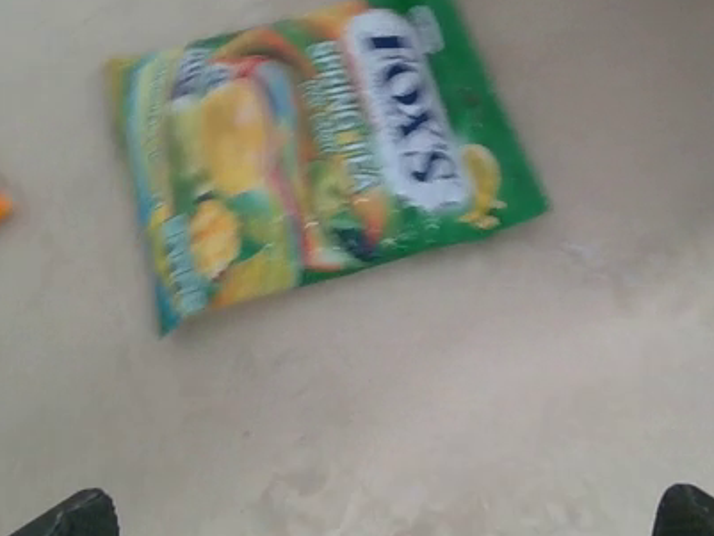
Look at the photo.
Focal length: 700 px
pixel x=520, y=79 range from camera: 12.3 in.
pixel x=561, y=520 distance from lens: 9.9 in.
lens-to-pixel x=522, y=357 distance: 10.8 in.
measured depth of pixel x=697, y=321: 10.6 in.
